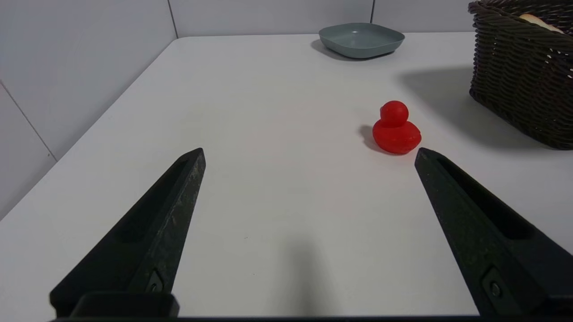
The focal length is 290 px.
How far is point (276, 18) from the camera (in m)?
0.595
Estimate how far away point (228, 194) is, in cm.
26.8
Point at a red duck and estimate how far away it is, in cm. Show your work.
Pixel: (395, 128)
Edge pixels: (381, 107), (406, 153)
Span in the image = sqrt((406 - 381)^2 + (153 - 107)^2) = 52 px
Physical span: about 5.4 cm
Distance = focal length * physical span / span in the image = 290 * 5.4 / 52 = 30.1 cm
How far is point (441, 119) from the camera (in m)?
0.345
